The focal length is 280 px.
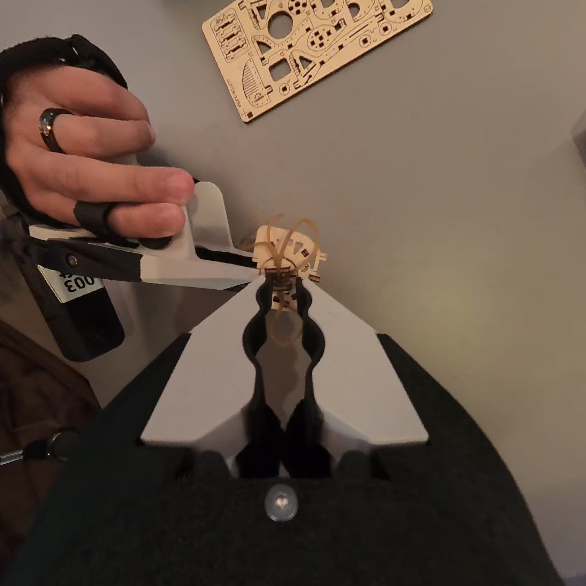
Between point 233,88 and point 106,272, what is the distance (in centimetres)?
19.8

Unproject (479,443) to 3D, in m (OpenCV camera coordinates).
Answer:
(0.042, 0.034, 0.062)

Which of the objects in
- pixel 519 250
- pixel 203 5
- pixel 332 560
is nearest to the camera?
pixel 332 560

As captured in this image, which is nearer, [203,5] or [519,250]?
[519,250]

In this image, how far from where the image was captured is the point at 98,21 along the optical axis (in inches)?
10.52

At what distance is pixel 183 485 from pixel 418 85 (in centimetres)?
29.7

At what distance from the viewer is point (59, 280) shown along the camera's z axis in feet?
0.660

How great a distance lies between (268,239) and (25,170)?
0.129m

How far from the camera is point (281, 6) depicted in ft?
0.797

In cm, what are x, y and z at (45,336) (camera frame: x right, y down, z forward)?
(-28.5, 5.2, 31.4)

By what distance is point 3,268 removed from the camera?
0.328 meters

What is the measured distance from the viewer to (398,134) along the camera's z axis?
0.781ft

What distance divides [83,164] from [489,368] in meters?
0.307

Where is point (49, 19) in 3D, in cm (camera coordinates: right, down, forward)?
(-22.7, -25.3, 27.3)

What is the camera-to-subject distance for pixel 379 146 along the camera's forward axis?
240 mm

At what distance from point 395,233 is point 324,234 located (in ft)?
0.194

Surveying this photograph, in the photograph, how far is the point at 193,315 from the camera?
267mm

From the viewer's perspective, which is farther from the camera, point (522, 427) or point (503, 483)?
point (522, 427)

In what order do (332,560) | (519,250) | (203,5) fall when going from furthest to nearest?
1. (203,5)
2. (519,250)
3. (332,560)

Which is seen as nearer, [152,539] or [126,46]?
[152,539]

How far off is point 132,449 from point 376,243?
226 millimetres

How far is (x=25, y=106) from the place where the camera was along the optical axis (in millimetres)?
143

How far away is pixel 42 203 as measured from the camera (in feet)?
0.519
